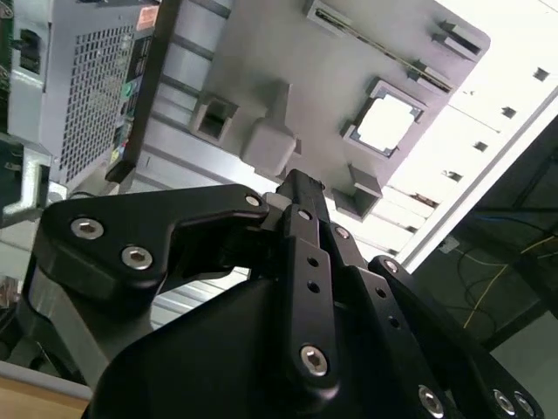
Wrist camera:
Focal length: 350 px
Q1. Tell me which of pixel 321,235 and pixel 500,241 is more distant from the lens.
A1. pixel 500,241

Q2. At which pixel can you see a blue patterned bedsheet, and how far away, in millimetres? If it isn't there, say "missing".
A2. missing

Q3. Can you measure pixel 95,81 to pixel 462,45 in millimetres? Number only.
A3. 288

